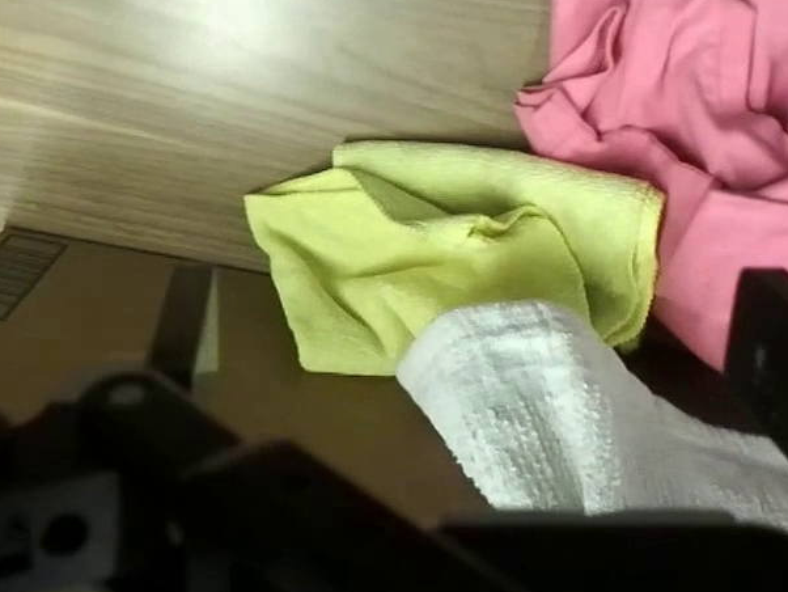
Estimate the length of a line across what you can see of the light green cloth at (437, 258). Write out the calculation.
Real size ~ 18.9 cm
Opposite edges: (270, 258), (655, 258)
Size in pixels = 655 - 270 = 385 px
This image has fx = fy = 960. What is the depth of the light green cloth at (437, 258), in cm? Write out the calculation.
Distance from the camera = focal length * real size / size in pixels = 960 * 18.9 / 385 = 47.1 cm
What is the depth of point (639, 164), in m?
0.441
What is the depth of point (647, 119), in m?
0.440
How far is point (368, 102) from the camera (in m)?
0.485
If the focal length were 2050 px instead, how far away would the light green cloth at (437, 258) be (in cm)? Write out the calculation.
Distance from the camera = focal length * real size / size in pixels = 2050 * 18.9 / 385 = 100.6 cm
